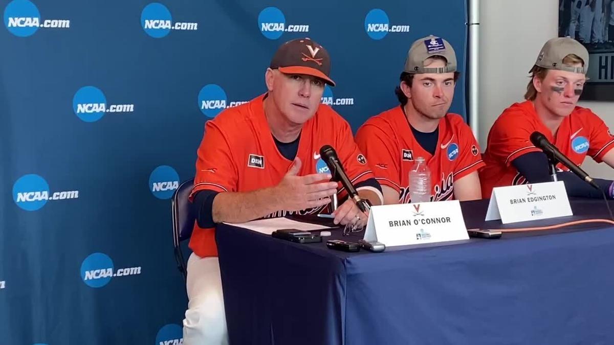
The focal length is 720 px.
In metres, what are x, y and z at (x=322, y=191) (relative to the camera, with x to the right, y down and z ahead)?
(0.04, 0.05, 1.76)

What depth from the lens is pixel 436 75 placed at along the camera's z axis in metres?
2.67

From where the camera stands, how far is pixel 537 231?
1.71 m

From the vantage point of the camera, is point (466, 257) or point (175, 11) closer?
point (466, 257)

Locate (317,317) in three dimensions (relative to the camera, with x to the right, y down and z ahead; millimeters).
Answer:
(22, 298, 1490)

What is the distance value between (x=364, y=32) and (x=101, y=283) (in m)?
1.64

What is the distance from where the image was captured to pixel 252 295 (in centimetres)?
179

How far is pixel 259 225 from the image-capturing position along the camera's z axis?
6.24 ft

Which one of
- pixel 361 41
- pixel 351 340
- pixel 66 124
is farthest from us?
pixel 361 41

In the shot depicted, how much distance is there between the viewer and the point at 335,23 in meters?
3.35

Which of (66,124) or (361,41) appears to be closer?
(66,124)

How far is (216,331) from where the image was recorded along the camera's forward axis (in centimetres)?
200

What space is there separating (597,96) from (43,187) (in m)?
2.40

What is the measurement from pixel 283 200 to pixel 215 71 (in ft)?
4.52

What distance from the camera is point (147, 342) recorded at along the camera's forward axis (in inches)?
119

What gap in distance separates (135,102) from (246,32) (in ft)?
1.90

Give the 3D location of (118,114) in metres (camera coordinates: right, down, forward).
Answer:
(-0.75, -0.23, 2.88)

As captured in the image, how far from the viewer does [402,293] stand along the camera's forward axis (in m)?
1.48

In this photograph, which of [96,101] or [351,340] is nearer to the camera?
[351,340]

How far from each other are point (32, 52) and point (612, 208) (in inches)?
81.9

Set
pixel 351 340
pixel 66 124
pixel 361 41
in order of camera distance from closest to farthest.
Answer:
1. pixel 351 340
2. pixel 66 124
3. pixel 361 41

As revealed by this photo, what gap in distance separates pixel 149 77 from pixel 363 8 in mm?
1095

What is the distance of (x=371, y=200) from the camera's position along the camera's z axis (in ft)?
7.48
